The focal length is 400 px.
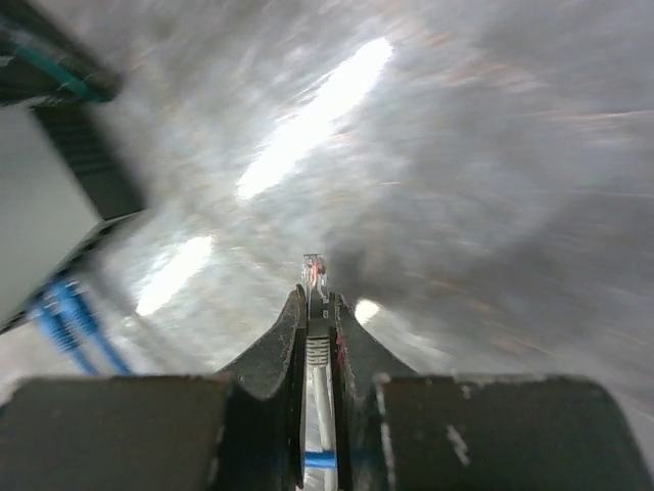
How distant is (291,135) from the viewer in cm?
15.2

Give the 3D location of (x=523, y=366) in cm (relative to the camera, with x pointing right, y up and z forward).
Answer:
(7.2, -4.3, 14.3)

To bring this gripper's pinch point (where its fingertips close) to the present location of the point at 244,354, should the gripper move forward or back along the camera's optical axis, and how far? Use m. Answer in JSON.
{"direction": "back", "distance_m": 0.059}

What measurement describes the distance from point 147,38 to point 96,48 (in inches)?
1.20

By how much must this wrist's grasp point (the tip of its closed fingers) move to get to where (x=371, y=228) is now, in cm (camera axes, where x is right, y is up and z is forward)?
(1.9, 2.7, 0.1)

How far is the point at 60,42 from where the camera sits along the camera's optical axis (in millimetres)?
148

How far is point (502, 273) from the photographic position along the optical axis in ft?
0.45

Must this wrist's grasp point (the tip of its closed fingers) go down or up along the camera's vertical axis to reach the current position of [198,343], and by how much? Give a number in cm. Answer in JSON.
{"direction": "down", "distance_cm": 2.9}

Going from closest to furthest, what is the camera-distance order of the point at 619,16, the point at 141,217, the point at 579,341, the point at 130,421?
the point at 130,421 → the point at 619,16 → the point at 579,341 → the point at 141,217

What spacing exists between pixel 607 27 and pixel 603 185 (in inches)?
1.68

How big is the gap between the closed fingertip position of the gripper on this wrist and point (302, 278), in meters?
0.02

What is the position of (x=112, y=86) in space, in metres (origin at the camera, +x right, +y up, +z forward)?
(-0.095, 0.072, 0.177)

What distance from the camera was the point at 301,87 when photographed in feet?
0.47

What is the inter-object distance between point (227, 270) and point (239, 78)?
0.08 m

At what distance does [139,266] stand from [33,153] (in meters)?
0.07

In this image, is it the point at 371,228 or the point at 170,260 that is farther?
the point at 170,260

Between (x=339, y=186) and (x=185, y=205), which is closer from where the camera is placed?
(x=339, y=186)

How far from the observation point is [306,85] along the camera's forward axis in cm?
14.3

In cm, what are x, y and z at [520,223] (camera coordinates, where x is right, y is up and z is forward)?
(6.4, 0.7, 12.9)

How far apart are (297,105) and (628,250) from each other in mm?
118

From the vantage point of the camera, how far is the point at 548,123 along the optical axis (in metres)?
0.12

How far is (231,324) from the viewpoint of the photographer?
19.3 centimetres

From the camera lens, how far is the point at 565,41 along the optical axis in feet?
0.36

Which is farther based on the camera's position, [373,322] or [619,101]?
[373,322]

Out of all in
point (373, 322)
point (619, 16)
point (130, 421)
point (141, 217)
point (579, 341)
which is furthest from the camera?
point (141, 217)

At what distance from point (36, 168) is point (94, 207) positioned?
3.6cm

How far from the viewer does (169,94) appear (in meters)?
0.17
